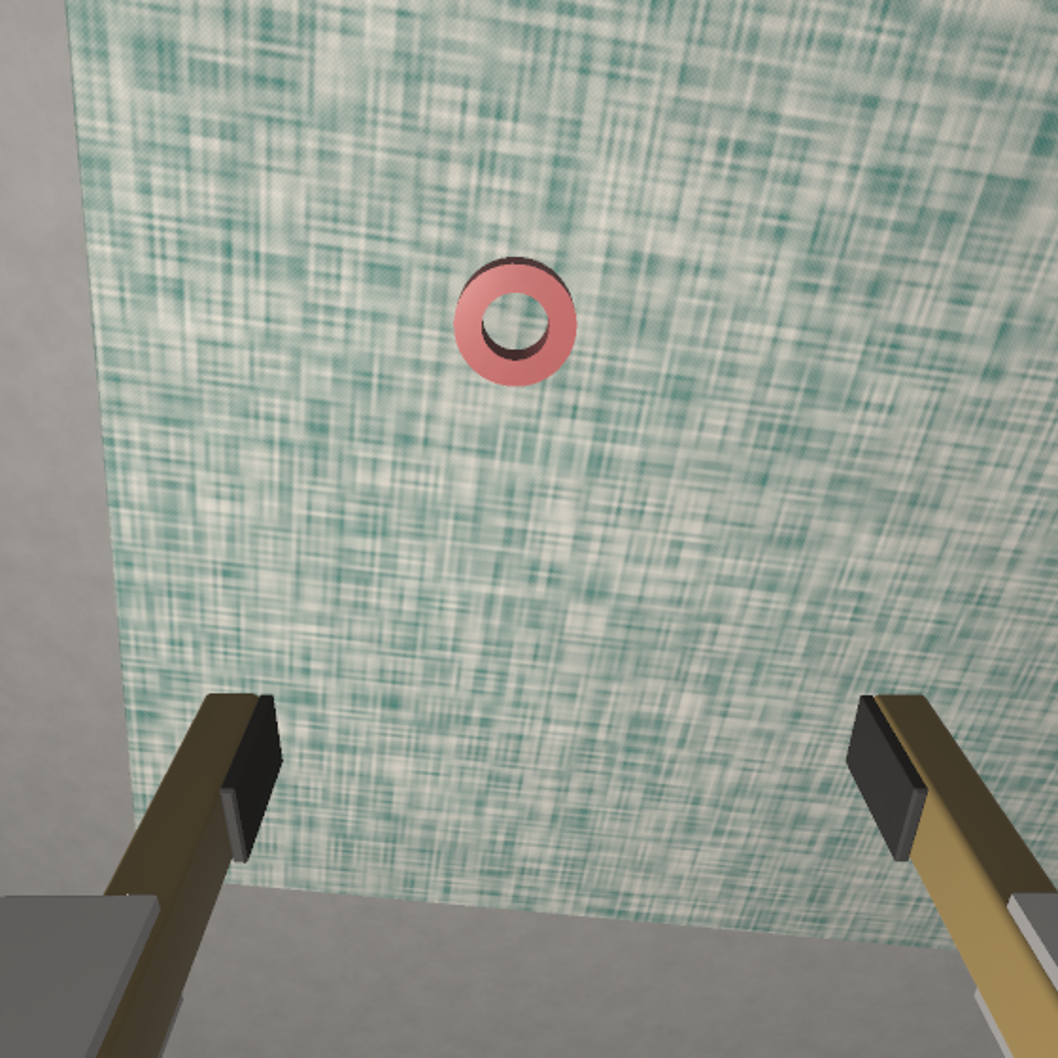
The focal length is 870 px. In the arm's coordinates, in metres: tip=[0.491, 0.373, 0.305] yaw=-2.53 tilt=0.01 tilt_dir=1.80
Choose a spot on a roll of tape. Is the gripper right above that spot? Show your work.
Roll of tape: pixel (505, 359)
Spot straight below the gripper: (537, 326)
Error right in the image ≈ -0.015 m
Error up in the image ≈ -0.011 m
Image right, in the arm's axes = (cos(yaw), sin(yaw)) = (cos(-2.53), sin(-2.53)) = (-0.819, -0.574)
Image up, in the arm's axes = (-sin(yaw), cos(yaw)) = (0.574, -0.819)
Move = error right × image right + error up × image up = -0.015 × (-0.819, -0.574) + (-0.011) × (0.574, -0.819) = (0.006, 0.018) m
Goal = tip + move = (0.491, 0.373) + (0.006, 0.018) = (0.497, 0.391) m
Distance to move = √(0.006² + 0.018²) = 0.019 m
Lined up (within 0.02 m)? 0.019 < 0.02, so yes
